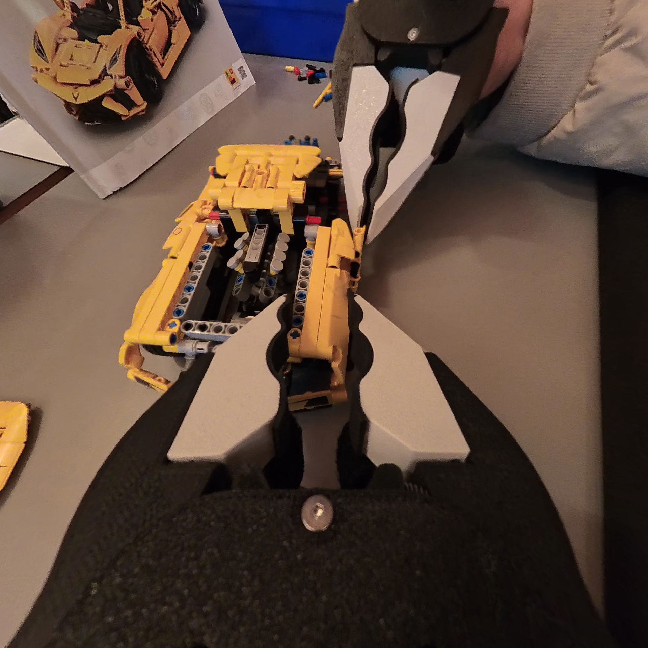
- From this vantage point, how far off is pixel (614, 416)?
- Its depth is about 0.153 m.
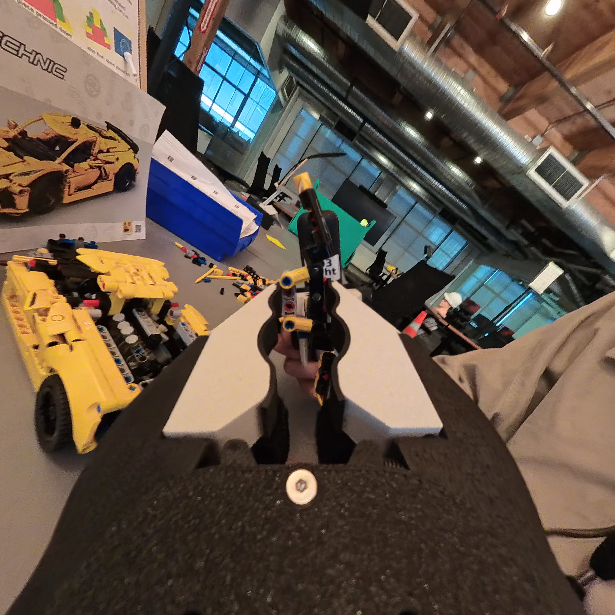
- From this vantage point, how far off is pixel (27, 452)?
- Its depth is about 0.147 m.
